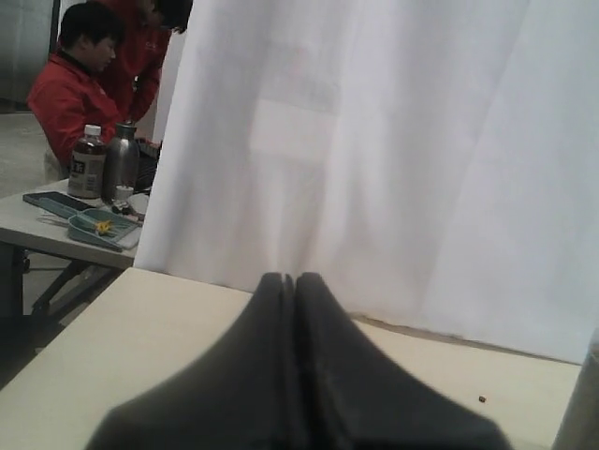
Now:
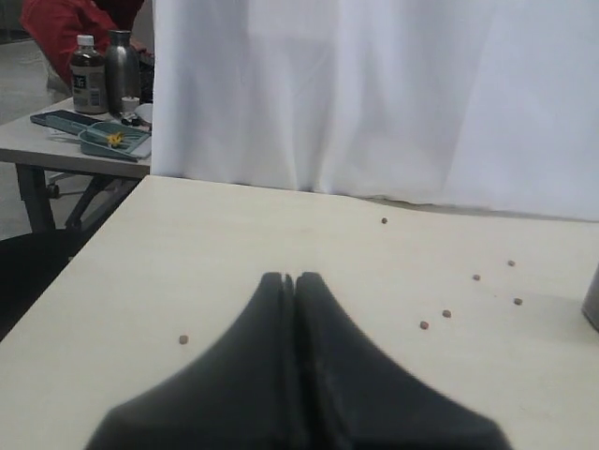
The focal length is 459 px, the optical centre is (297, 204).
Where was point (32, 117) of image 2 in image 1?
[25, 196]
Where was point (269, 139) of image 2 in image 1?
[255, 244]
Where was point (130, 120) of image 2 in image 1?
[121, 208]
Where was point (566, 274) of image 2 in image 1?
[537, 415]
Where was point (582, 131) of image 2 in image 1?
[552, 271]
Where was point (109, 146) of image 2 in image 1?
[96, 233]
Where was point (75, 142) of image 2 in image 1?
[63, 225]
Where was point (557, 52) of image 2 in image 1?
[528, 196]
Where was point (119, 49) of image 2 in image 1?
[123, 141]
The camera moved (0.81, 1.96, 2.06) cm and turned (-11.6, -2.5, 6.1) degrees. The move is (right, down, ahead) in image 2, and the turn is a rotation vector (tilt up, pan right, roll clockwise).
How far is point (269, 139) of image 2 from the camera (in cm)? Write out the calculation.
Match in image 1: (255, 244)
Lens distortion: small
Without the rotation = (255, 244) rotated by (11.6, 2.5, -6.1) degrees = (275, 154)
Shift in y = 154 - 139 = 15 px
Pixels from centre = 154 - 204 = -50 px
Depth = (focal length · move down - pixels from centre · move ahead) / shift = (459 · 1.96 - (-50) · 2.06) / 15 = (899.64 - (-103)) / 15 = 1002.64 / 15 = 66.8 cm
